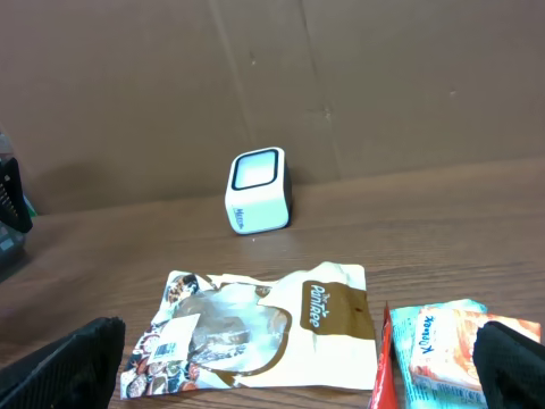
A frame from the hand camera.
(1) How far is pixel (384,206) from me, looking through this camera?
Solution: The depth is 20.2 inches.
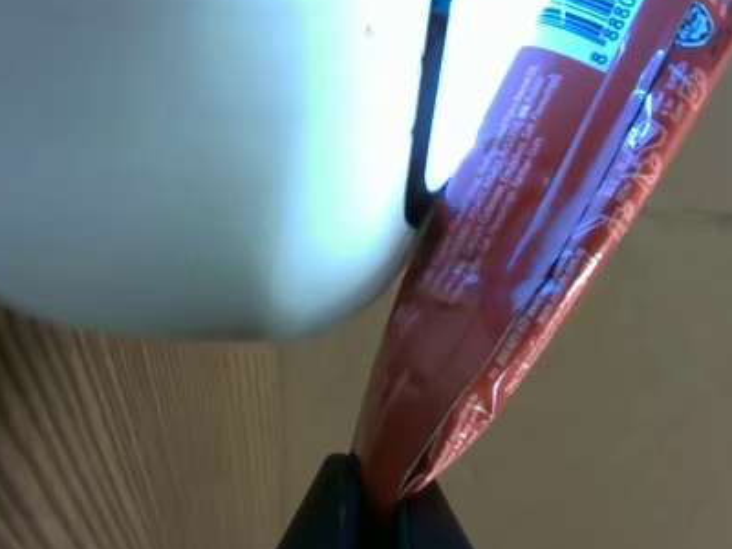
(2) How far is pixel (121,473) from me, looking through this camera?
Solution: The depth is 6.0 inches.
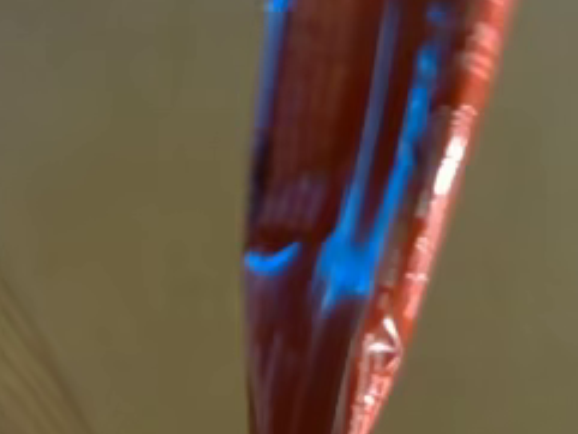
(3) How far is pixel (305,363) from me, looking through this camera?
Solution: The depth is 3.2 inches.
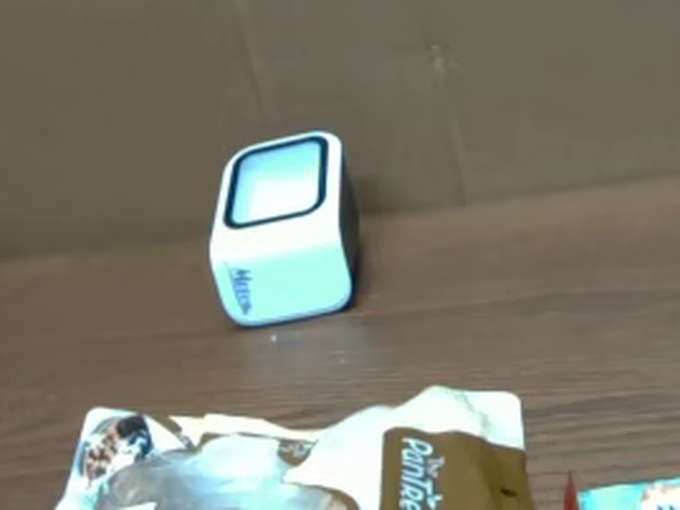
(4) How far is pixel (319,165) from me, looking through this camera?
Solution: The depth is 22.4 inches.
